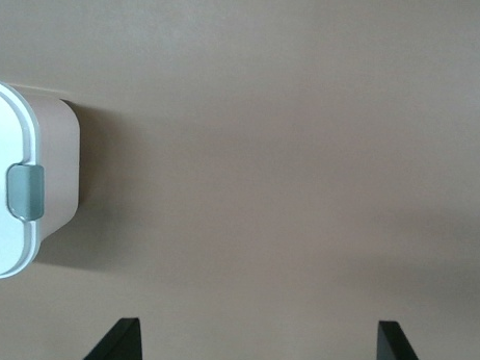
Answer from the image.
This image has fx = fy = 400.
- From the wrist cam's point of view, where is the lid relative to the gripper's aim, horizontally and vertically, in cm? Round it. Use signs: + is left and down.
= [32, -2]
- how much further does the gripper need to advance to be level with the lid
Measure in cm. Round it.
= 29
